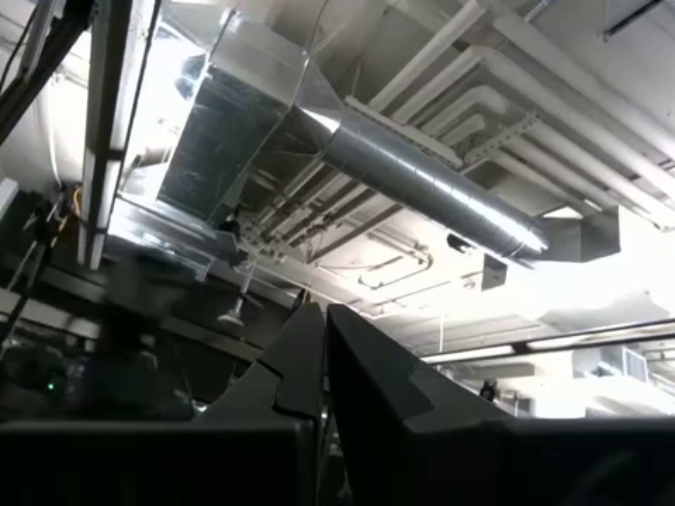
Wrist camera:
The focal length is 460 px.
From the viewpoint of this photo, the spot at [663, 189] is 2.3 m away.
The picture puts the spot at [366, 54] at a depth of 2.1 m.
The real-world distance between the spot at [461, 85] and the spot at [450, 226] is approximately 0.7 m.
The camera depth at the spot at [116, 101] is 1.9 m.
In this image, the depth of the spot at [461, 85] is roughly 2.1 m.
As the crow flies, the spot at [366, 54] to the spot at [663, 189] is 1.5 m.
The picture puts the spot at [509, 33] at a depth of 1.8 m.
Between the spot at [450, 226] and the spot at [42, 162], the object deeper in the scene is the spot at [42, 162].
